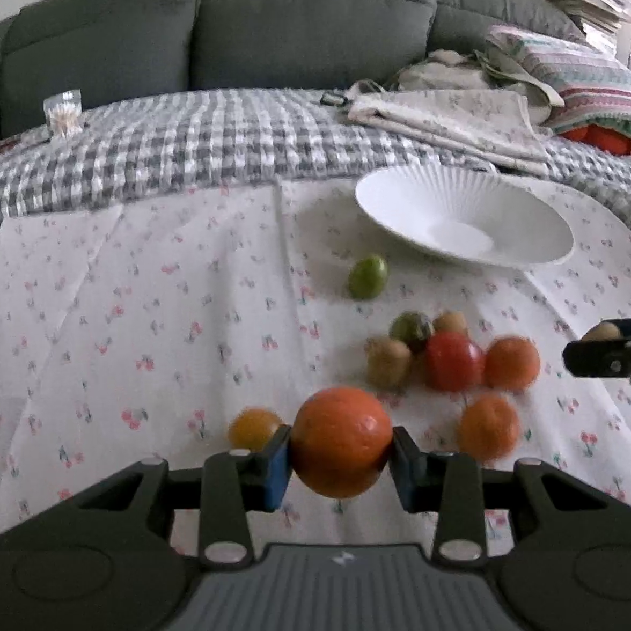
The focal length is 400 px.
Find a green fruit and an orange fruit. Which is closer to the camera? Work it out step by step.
Green fruit: pixel (367, 281), depth: about 29.1 cm
Orange fruit: pixel (343, 429), depth: about 12.5 cm
Compare the depths: 12.5 < 29.1
Closer: orange fruit
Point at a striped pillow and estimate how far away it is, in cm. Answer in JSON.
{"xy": [599, 90], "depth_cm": 53.8}
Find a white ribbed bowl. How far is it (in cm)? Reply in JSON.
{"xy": [456, 213], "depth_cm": 40.6}
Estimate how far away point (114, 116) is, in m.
0.607
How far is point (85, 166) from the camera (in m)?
0.398
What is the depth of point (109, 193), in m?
0.407
